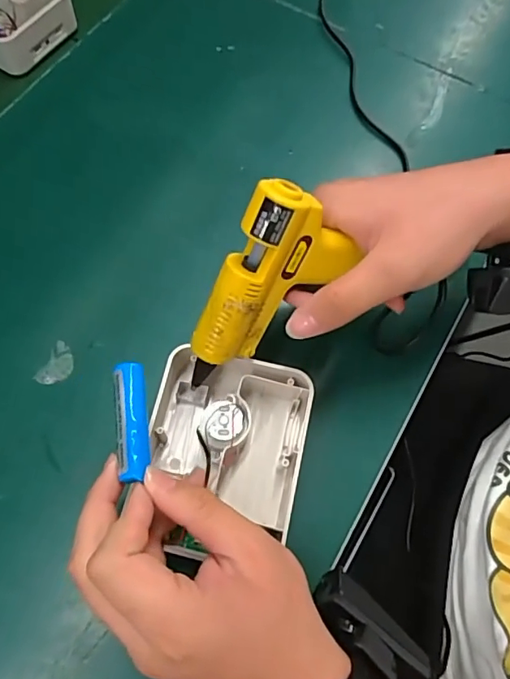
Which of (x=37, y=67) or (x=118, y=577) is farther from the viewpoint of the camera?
(x=37, y=67)

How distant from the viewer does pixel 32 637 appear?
30.2cm

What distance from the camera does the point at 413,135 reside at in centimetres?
52.4

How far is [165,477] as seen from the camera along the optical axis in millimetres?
264

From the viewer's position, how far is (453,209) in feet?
0.90

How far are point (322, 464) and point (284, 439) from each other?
0.04 m

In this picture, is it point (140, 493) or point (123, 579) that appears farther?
point (140, 493)

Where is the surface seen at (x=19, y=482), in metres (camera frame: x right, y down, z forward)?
(-0.165, 0.099, 0.340)

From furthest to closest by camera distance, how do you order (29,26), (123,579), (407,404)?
(29,26)
(407,404)
(123,579)

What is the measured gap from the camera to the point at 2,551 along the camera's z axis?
0.32 m

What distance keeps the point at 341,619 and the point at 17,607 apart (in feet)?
0.66

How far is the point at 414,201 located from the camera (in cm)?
27.6

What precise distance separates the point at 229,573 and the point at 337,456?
138 mm

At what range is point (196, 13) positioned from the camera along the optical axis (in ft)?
1.66

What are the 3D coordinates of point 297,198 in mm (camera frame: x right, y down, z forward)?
(21, -72, 256)

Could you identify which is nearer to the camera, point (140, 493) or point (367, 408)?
point (140, 493)

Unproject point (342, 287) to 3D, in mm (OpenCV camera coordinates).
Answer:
(47, -29, 277)

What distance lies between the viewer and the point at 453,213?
273 mm

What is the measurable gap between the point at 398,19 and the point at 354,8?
4.7cm

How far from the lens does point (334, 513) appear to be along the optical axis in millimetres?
345

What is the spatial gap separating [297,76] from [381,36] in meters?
0.10

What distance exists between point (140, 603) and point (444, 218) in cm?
24.1

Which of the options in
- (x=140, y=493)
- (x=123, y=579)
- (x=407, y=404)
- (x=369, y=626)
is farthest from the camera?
(x=407, y=404)
